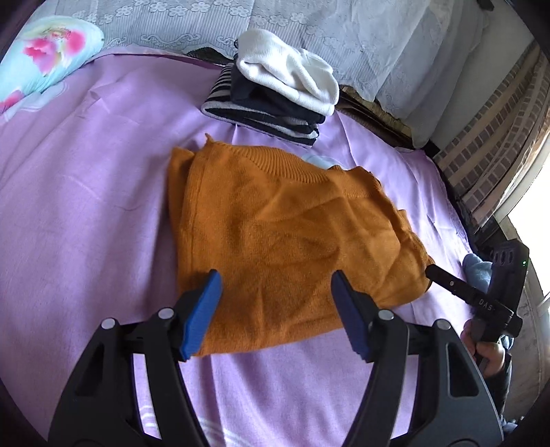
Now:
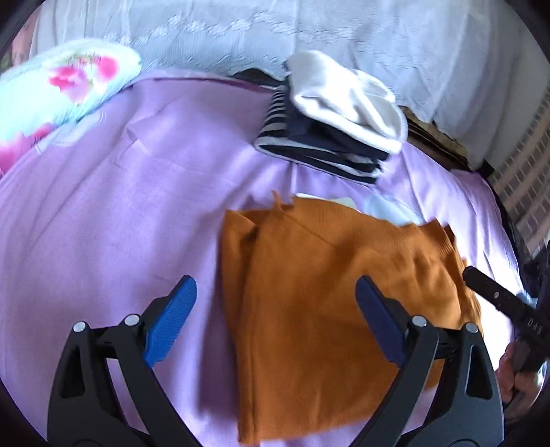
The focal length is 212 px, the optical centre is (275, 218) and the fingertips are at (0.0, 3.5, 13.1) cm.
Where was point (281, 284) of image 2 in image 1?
[217, 196]
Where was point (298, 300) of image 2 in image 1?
[233, 210]
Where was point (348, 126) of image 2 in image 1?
[286, 89]
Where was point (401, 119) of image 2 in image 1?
[337, 86]
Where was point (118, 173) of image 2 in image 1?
[82, 124]
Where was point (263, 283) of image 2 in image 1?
[201, 193]
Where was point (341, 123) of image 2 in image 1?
[279, 86]
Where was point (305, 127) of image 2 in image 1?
[248, 92]
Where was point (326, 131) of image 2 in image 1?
[266, 95]
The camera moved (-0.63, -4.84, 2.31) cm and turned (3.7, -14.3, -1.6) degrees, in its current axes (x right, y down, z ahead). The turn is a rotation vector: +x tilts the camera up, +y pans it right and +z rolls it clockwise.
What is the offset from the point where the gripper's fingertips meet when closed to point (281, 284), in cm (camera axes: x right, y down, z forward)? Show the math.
In image 1: (217, 196)
Lens distortion: small
With the camera's turn undone = (217, 196) rotated by (-3.7, 14.3, 1.6) degrees = (272, 210)
Parallax in y = 210 - 284 = -74 px
Pixels from centre = 210 - 218 = -8 px
Depth = (focal length * move down - pixels from centre * move ahead) / parallax = (212 * (-4.84) - (-8) * 2.31) / (-74) = (-1026.08 - (-18.48)) / (-74) = -1007.6 / (-74) = 13.6 cm
Right of the camera: about 0.4 cm
Down from the camera: about 4.4 cm
From the fingertips = (right, down, depth) - fingertips = (0.4, 4.4, 13.6) - (0.0, 3.5, 13.1) = (0.4, 0.9, 0.5) cm
Between the fingers? maybe
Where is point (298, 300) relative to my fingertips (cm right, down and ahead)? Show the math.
In image 1: (233, 210)
Lens distortion: small
With the camera's turn undone = (233, 210) rotated by (-3.7, 14.3, 1.6) degrees = (287, 223)
Parallax in y = 223 - 300 = -77 px
Pixels from centre = 223 - 218 = 5 px
Depth = (focal length * move down - pixels from centre * move ahead) / parallax = (212 * (-4.84) - 5 * 2.31) / (-77) = (-1026.08 - 11.55) / (-77) = -1037.63 / (-77) = 13.5 cm
Right of the camera: about 1.6 cm
Down from the camera: about 5.5 cm
From the fingertips = (right, down, depth) - fingertips = (1.6, 5.5, 13.5) - (0.0, 3.5, 13.1) = (1.6, 2.0, 0.4) cm
Between the fingers? no
